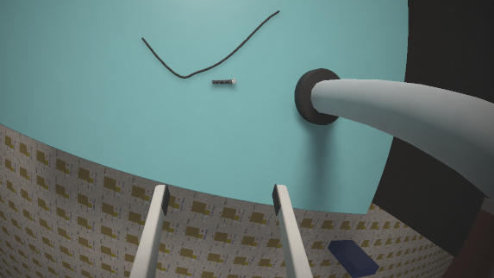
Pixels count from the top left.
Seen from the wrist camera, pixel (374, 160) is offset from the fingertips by 31 cm right.
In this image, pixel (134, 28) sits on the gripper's left.
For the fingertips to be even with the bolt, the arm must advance 22 cm.
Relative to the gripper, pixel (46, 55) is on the left.
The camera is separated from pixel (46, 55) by 29 cm.
